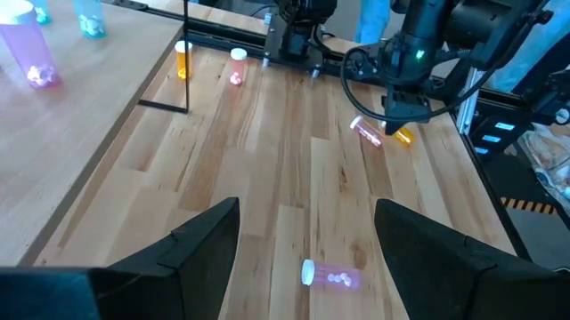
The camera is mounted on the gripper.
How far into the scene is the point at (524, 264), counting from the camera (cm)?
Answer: Around 6cm.
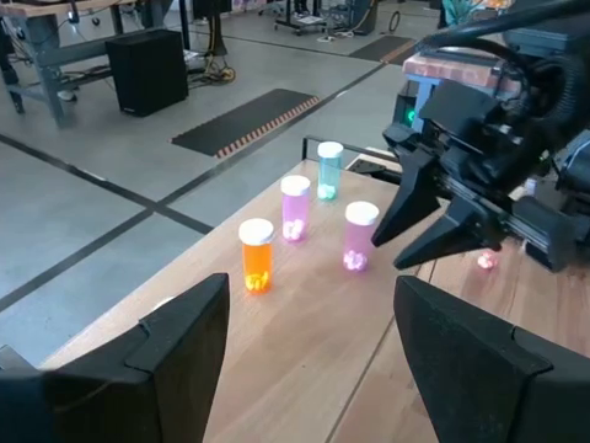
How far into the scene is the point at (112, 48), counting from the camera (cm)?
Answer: Around 280cm.
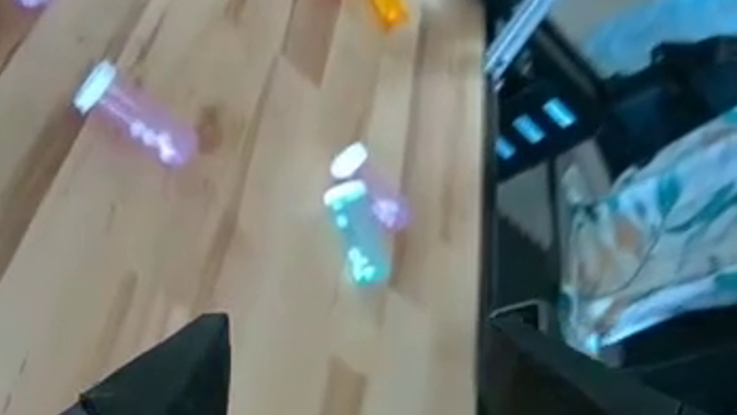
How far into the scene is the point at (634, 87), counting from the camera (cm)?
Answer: Around 87cm.
